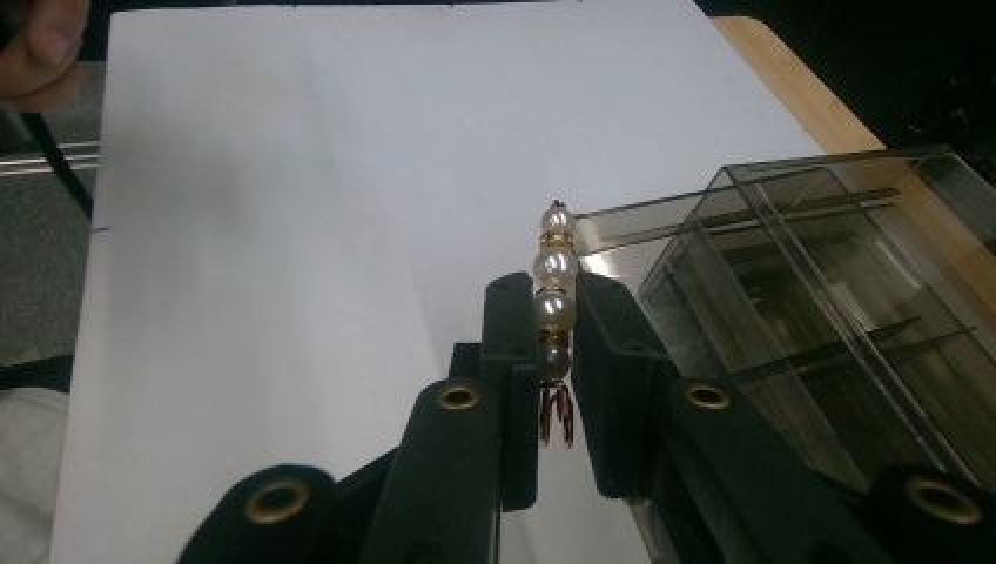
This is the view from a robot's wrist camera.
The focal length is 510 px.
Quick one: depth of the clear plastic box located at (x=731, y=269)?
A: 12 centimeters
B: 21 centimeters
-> B
